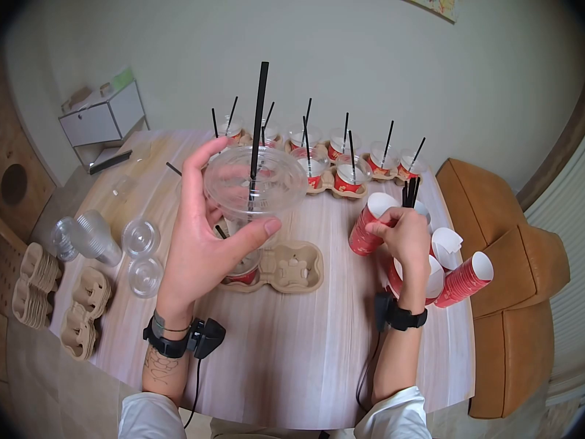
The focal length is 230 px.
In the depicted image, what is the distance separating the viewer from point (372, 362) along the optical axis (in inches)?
13.04

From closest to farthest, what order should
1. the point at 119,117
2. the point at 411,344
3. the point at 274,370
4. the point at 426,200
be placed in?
the point at 411,344
the point at 274,370
the point at 426,200
the point at 119,117

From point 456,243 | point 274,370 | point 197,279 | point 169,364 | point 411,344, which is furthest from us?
point 456,243

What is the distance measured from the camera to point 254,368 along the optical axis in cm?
34.0

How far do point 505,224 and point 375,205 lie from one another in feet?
4.420

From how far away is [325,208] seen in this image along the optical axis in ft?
1.854

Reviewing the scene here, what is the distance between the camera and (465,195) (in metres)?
1.325

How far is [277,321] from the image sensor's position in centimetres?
40.0

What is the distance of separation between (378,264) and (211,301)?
1.234 ft

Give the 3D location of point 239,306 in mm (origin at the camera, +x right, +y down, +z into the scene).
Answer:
(-104, 170, 412)

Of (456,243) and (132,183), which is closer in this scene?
(456,243)

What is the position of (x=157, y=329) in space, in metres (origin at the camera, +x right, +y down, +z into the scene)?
(-0.152, 0.123, 0.197)

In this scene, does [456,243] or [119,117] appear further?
[119,117]

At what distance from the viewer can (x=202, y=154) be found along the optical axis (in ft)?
0.629

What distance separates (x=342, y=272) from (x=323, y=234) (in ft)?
0.324

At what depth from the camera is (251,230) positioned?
19.3 centimetres

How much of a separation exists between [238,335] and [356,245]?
0.309m

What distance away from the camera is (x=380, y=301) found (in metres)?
0.355

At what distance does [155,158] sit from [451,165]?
78.48 inches

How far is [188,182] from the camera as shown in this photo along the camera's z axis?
18.7cm

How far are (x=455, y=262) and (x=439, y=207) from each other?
20.0cm

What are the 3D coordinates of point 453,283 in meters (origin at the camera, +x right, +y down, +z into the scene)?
(0.344, 0.136, 0.375)
